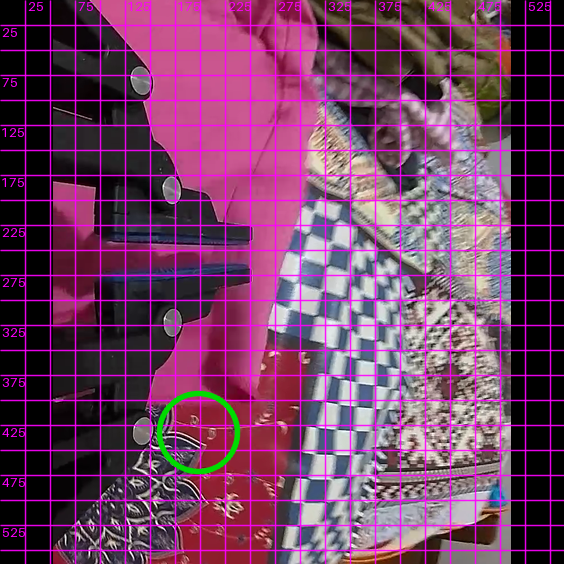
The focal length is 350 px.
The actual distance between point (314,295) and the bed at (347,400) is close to 0.07 m.
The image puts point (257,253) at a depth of 0.16 m.
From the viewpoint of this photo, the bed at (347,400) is 0.20 m away.
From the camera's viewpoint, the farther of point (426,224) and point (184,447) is point (426,224).
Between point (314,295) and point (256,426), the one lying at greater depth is point (314,295).
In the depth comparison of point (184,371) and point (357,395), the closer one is point (184,371).
